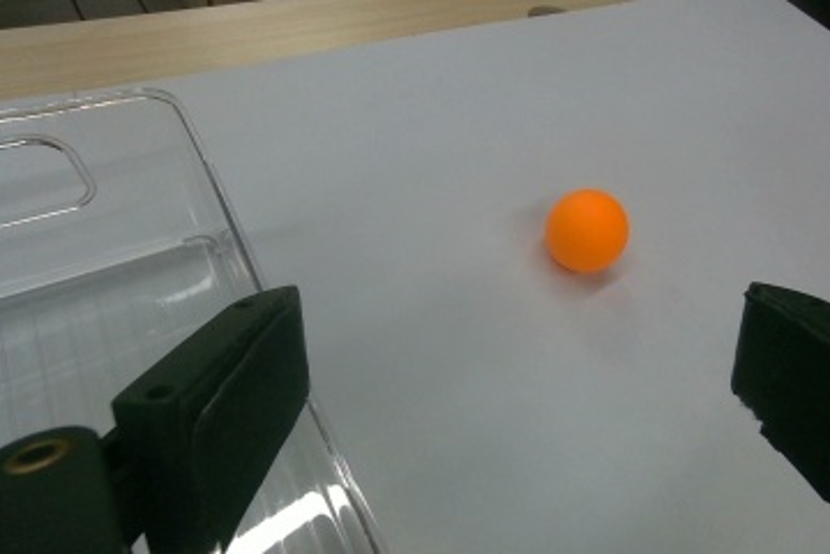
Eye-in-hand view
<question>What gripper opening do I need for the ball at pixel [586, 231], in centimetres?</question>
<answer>Width-wise, the ball at pixel [586, 231] comes in at 3.9 centimetres.</answer>
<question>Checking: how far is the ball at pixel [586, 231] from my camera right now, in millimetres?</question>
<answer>In camera coordinates, the ball at pixel [586, 231] has a depth of 230 millimetres.</answer>
